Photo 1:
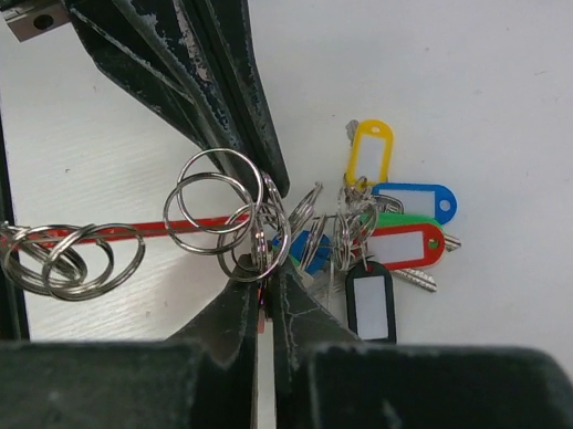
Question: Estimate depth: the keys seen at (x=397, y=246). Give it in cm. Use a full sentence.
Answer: From the lens, the keys seen at (x=397, y=246) are about 22.0 cm away.

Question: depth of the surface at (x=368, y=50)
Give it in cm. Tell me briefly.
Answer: The scene depth at the surface at (x=368, y=50) is 27.9 cm.

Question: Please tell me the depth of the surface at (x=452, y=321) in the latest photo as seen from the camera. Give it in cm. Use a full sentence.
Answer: Looking through the camera, the surface at (x=452, y=321) in the latest photo is about 21.2 cm away.

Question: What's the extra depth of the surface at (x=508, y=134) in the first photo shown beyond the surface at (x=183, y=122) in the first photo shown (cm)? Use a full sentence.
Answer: The difference in camera distance, the surface at (x=508, y=134) in the first photo shown minus the surface at (x=183, y=122) in the first photo shown, is 11.4 cm.

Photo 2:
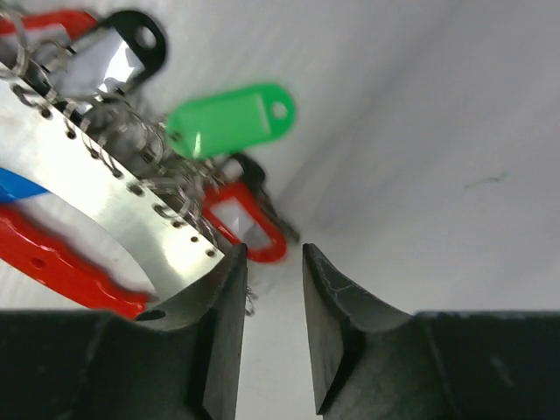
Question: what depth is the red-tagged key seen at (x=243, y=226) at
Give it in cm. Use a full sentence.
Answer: In this image, the depth of the red-tagged key seen at (x=243, y=226) is roughly 14.8 cm.

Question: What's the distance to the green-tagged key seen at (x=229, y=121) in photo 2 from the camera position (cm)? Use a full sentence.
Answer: The picture puts the green-tagged key seen at (x=229, y=121) in photo 2 at a depth of 12.8 cm.

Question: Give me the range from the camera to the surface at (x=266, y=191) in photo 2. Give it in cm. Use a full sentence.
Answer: In camera coordinates, the surface at (x=266, y=191) in photo 2 has a depth of 14.7 cm.

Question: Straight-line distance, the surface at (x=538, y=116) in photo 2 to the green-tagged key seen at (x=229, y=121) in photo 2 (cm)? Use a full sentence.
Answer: The actual distance between the surface at (x=538, y=116) in photo 2 and the green-tagged key seen at (x=229, y=121) in photo 2 is close to 11.8 cm.

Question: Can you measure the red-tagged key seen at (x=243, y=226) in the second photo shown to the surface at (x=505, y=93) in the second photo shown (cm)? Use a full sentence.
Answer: The straight-line distance between the red-tagged key seen at (x=243, y=226) in the second photo shown and the surface at (x=505, y=93) in the second photo shown is 11.3 cm.

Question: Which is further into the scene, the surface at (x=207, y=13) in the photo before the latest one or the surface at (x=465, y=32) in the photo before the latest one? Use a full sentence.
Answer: In terms of distance to the camera, between the surface at (x=207, y=13) in the photo before the latest one and the surface at (x=465, y=32) in the photo before the latest one the larger belongs to the surface at (x=465, y=32) in the photo before the latest one.

